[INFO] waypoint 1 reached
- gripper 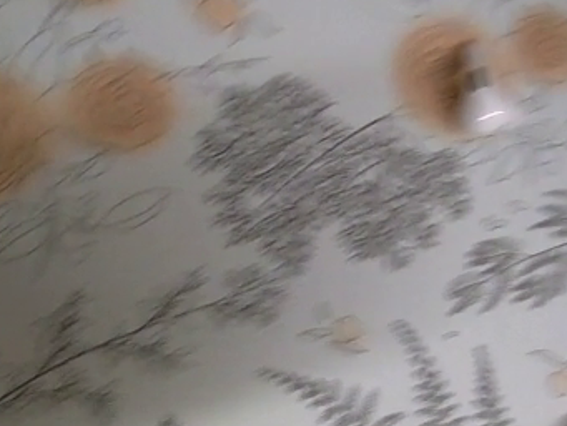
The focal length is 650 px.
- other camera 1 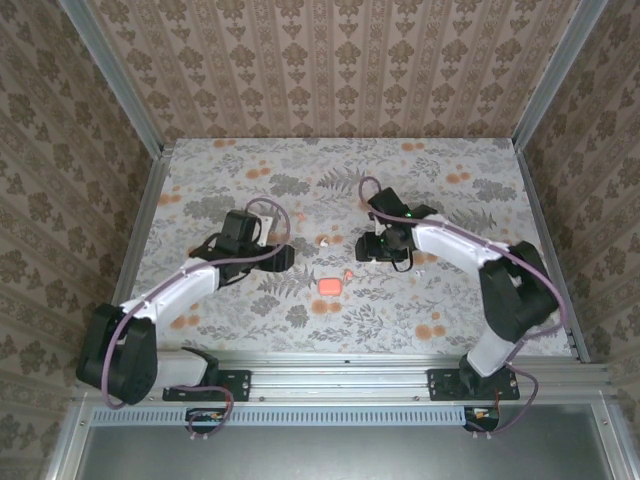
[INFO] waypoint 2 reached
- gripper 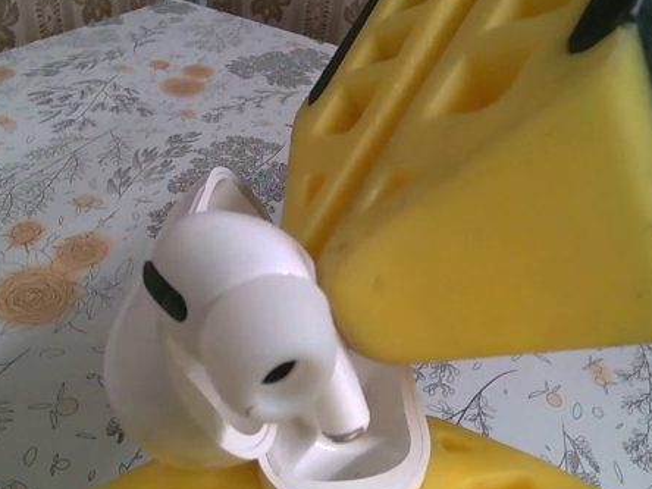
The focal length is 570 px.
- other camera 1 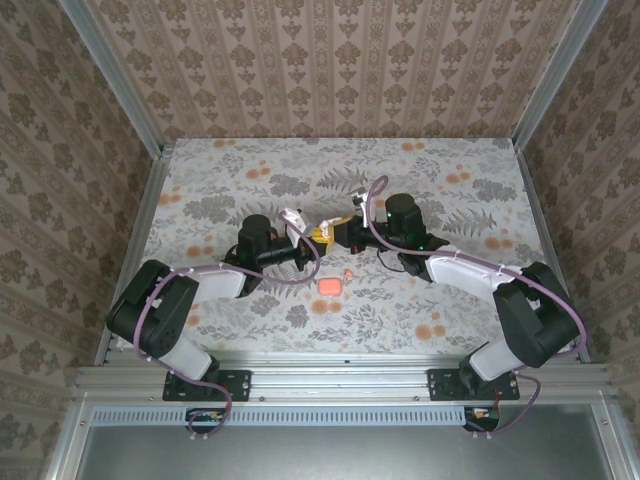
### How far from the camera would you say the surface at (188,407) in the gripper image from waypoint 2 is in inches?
2.2 in

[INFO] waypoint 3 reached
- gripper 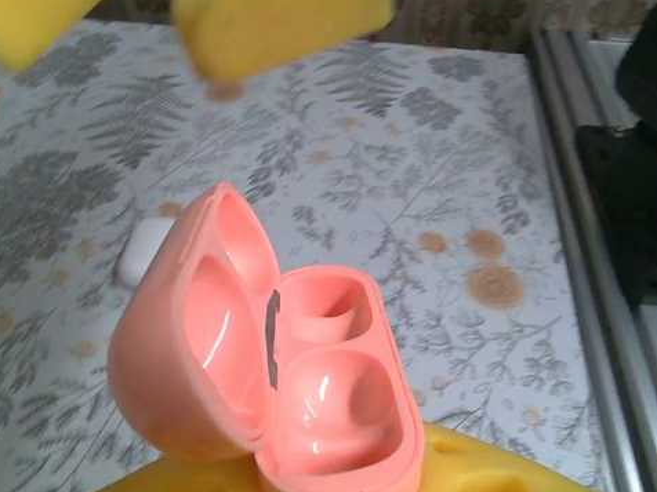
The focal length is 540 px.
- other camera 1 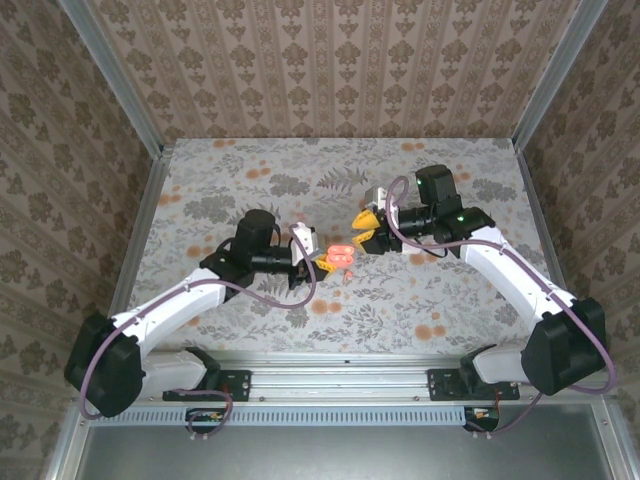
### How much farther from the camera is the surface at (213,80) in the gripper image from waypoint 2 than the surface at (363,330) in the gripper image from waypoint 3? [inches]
18.1 in

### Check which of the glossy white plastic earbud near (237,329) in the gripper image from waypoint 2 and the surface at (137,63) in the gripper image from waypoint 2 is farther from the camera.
the surface at (137,63) in the gripper image from waypoint 2

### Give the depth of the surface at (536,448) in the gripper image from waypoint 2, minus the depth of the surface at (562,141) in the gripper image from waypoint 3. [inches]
-8.5 in

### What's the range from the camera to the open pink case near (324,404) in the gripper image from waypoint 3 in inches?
2.9 in

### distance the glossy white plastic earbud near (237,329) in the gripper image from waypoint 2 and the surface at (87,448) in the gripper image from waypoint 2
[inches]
8.8 in

